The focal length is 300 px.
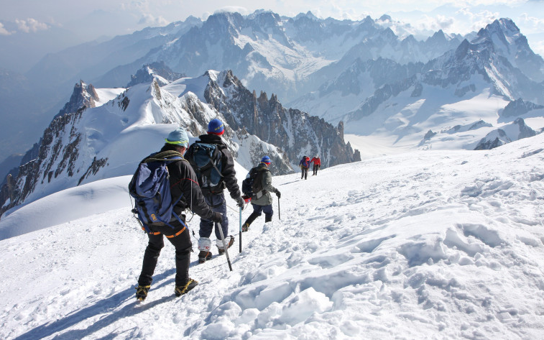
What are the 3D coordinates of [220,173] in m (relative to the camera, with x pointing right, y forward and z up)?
(-1.04, 6.04, -0.08)

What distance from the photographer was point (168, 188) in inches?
179

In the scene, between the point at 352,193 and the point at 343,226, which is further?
the point at 352,193

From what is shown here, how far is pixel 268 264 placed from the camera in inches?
205

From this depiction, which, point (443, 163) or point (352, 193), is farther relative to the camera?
point (443, 163)

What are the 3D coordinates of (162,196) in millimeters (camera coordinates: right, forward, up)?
(-1652, 4470, -403)

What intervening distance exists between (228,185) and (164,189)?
1795 millimetres

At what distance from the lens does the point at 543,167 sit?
6335mm

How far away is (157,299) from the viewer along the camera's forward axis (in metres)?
5.19

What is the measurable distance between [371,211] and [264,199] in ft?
10.2

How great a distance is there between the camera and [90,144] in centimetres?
4757

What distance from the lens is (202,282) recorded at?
17.8 ft

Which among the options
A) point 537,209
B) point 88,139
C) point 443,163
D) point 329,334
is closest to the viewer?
point 329,334

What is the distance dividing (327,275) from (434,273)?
49.2 inches

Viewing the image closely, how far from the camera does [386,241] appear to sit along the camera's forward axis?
435 cm

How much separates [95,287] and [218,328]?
152 inches

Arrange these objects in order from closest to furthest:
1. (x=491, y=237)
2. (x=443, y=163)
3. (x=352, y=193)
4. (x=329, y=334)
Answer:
(x=329, y=334) < (x=491, y=237) < (x=352, y=193) < (x=443, y=163)

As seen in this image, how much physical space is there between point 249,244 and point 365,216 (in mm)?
2818

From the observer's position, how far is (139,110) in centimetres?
5080

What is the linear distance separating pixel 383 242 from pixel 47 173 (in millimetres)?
66719

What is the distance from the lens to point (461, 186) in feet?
22.5

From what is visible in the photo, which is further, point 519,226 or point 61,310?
point 61,310

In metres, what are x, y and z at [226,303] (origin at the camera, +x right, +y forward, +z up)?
(-0.64, 4.15, -1.87)
